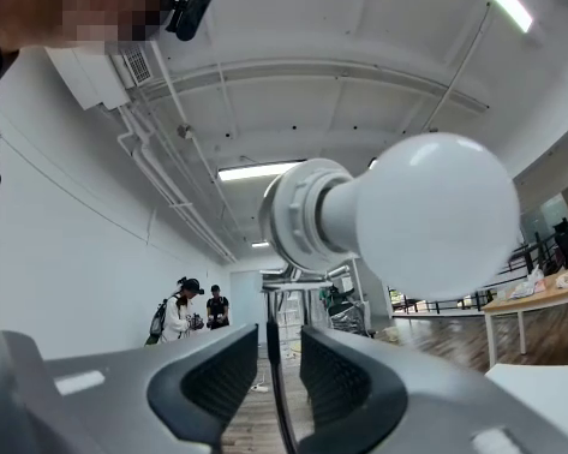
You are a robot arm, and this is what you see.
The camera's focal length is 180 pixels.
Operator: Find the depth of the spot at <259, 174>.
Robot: Approx. 2402 mm.
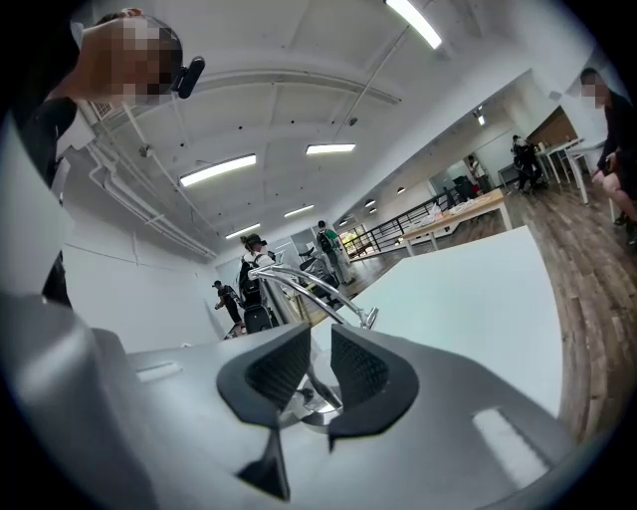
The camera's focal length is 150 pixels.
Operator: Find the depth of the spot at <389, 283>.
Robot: Approx. 631 mm.
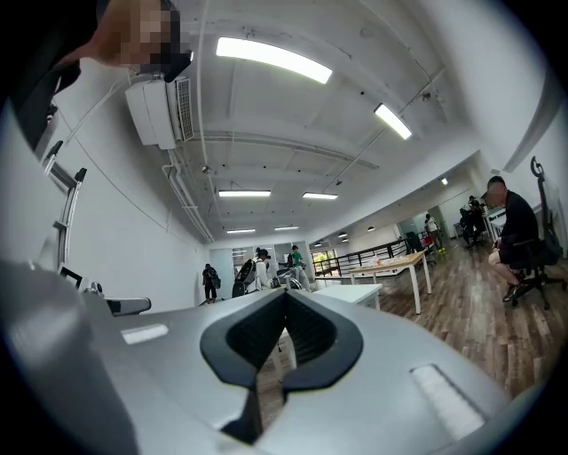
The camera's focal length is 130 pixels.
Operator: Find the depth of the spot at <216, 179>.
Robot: Approx. 3372 mm.
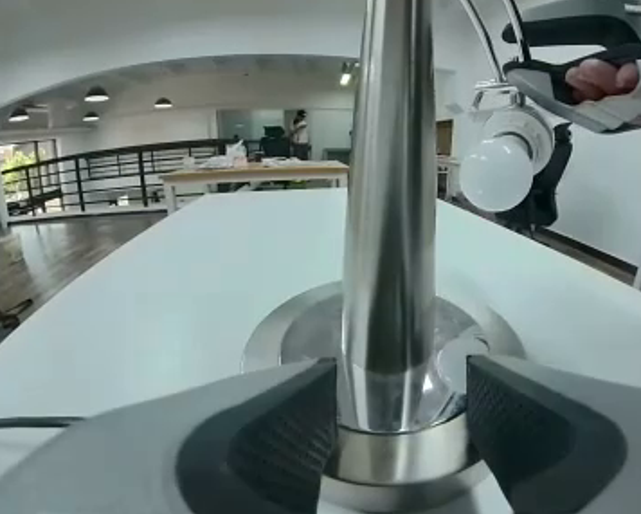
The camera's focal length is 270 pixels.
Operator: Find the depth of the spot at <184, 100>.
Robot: Approx. 4897 mm.
